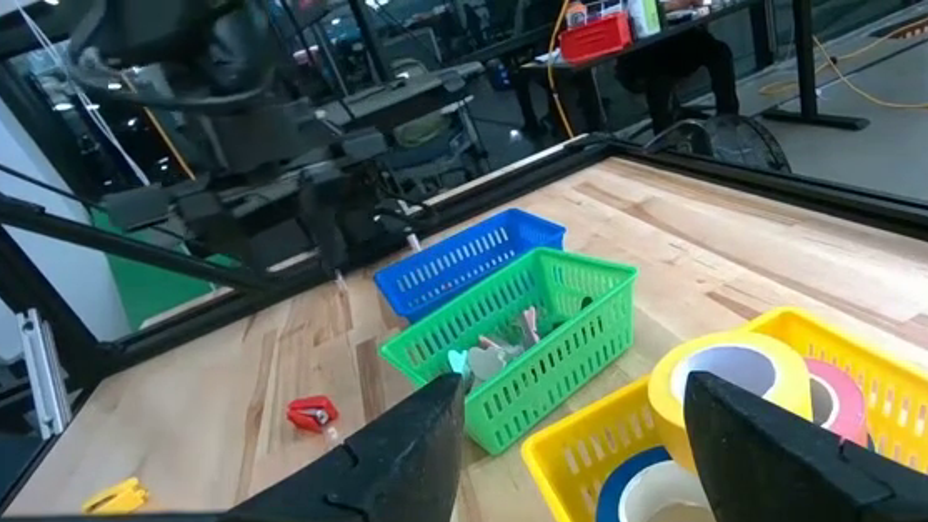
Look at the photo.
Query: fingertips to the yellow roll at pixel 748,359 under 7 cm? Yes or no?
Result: no
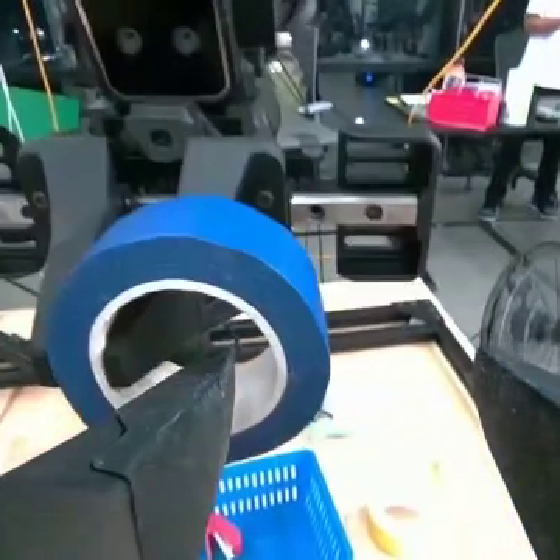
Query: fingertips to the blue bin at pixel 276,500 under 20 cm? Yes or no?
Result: no
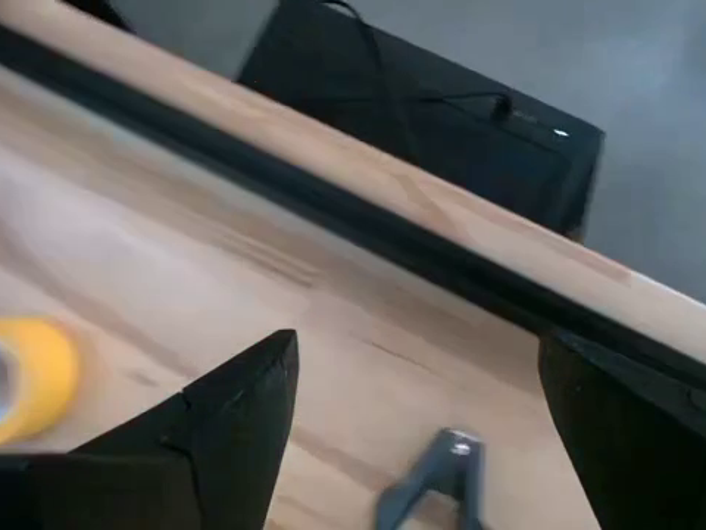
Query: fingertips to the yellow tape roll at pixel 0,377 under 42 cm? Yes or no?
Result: yes
